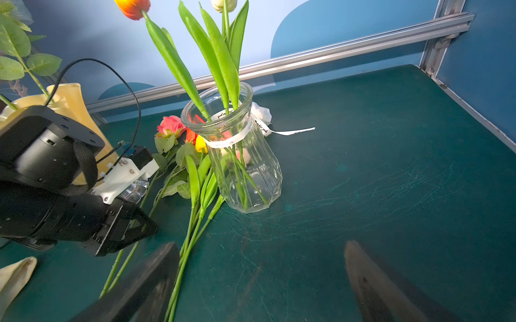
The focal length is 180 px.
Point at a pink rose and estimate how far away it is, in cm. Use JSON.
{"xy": [171, 128], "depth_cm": 50.4}
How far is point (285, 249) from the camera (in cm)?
26.3
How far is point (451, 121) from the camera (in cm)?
33.6
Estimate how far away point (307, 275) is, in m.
0.235
